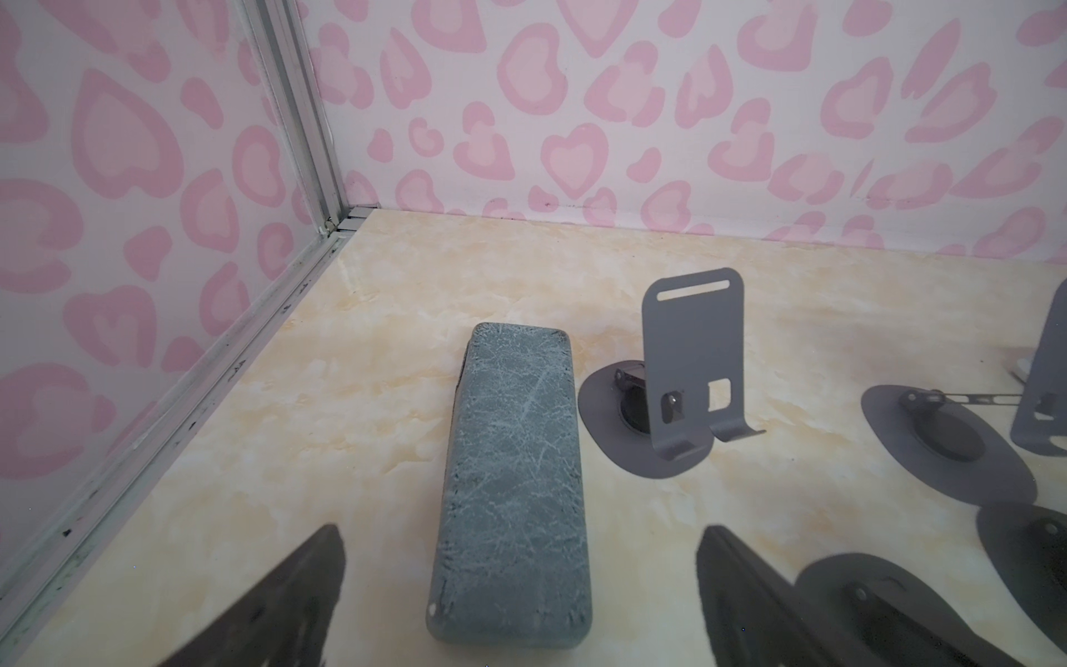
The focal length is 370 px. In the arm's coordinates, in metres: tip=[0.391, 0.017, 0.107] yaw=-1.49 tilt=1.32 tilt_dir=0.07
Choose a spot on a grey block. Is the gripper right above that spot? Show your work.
Grey block: at (509, 585)
Going straight down, the gripper lands at: (513, 623)
Gap right in the image: about -0.002 m
Gap up in the image: about 0.011 m
Image right, in the arm's axes = (cos(yaw), sin(yaw)) = (cos(-1.49), sin(-1.49)) = (0.081, -0.997)
Image up, in the arm's axes = (-sin(yaw), cos(yaw)) = (0.997, 0.081)
Move = gap right * image right + gap up * image up = -0.002 * (0.081, -0.997) + 0.011 * (0.997, 0.081) = (0.011, 0.003) m
Goal = tip + move = (0.391, 0.017) + (0.011, 0.003) = (0.402, 0.020) m
Length of the move = sqrt(0.011^2 + 0.003^2) = 0.011 m
Lined up (within 0.02 m)? 0.011 < 0.02, so yes
